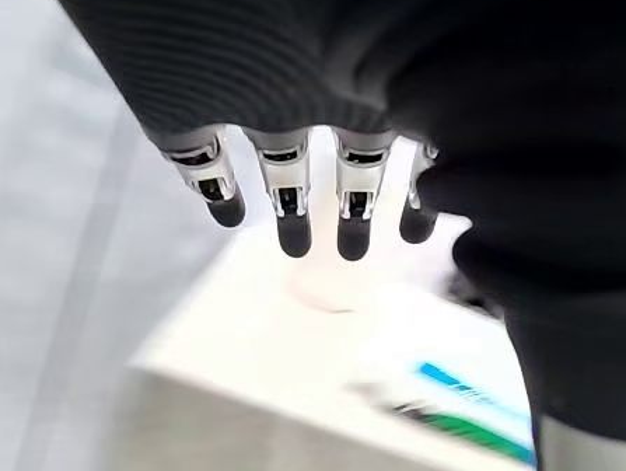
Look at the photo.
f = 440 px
[request] Compared with the spot at pixel <597, 107>, is the spot at pixel <567, 359> farther from the camera?
[reply] Yes
[request] Estimate the camera's range to the spot at pixel <262, 76>. Report lengths in cm. Use a full sentence.
[reply] Looking through the camera, the spot at pixel <262, 76> is about 9 cm away.
[request] Find the depth of the spot at pixel <212, 18>. Report lengths in cm. Use a full sentence.
[reply] The scene depth at the spot at pixel <212, 18> is 7 cm.
[request] Say whether the spot at pixel <142, 69> is located less than 10 cm from the camera that shot this.
[reply] Yes
[request] Is it the spot at pixel <594, 440> or the spot at pixel <0, 154> that's farther from the camera? Use a full sentence.
[reply] Of the spot at pixel <594, 440> and the spot at pixel <0, 154>, the one sitting further away is the spot at pixel <0, 154>.
[request] What's the spatial distance between the spot at pixel <597, 107> and the spot at pixel <594, 440>? Report lengths in cm. Use a full sentence.
[reply] The segment joining the spot at pixel <597, 107> and the spot at pixel <594, 440> has a length of 6 cm.
[request] Tell me how far it is between the spot at pixel <262, 76> and the spot at pixel <0, 154>. Report lengths in cm. Use a full sentence.
[reply] A straight line from the spot at pixel <262, 76> to the spot at pixel <0, 154> would be 72 cm long.
